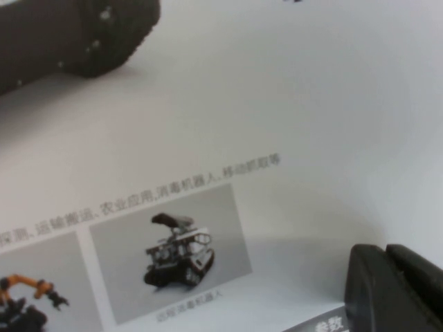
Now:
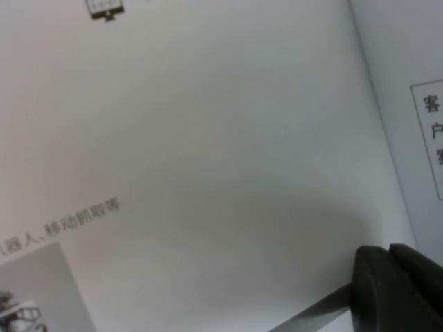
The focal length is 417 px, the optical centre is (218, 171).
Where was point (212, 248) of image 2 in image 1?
[347, 205]
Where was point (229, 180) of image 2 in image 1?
[366, 148]
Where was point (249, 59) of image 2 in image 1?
[391, 43]
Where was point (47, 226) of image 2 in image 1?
[224, 169]
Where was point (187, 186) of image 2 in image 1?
[331, 149]
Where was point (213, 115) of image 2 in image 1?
[357, 90]
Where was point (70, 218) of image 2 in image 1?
[242, 165]
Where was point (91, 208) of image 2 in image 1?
[258, 159]
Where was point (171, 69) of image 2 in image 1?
[327, 47]
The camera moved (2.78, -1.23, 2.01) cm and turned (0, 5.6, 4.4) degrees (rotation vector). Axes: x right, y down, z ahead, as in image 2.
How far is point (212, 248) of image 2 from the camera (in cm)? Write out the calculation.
Same point in image 1: (347, 205)
Lens distortion: small
With the camera's turn undone = (347, 205) rotated by (0, -5.6, -4.4) degrees = (306, 196)
Disparity in x = 306 - 212 = 94 px
Pixels from centre = 306 - 218 = 88 px
Depth = (focal length · move right - pixels from centre · move ahead) / disparity = (417 · 2.78 - 88 · 2.01) / 94 = (1159.26 - 176.88) / 94 = 982.38 / 94 = 10.5 cm
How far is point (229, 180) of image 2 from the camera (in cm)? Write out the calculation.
Same point in image 1: (366, 148)
Lens distortion: small
With the camera's turn undone = (366, 148) rotated by (0, -5.6, -4.4) degrees = (319, 139)
Disparity in x = 319 - 229 = 90 px
Pixels from centre = 319 - 218 = 101 px
Depth = (focal length · move right - pixels from centre · move ahead) / disparity = (417 · 2.78 - 101 · 2.01) / 90 = (1159.26 - 203.01) / 90 = 956.25 / 90 = 10.6 cm
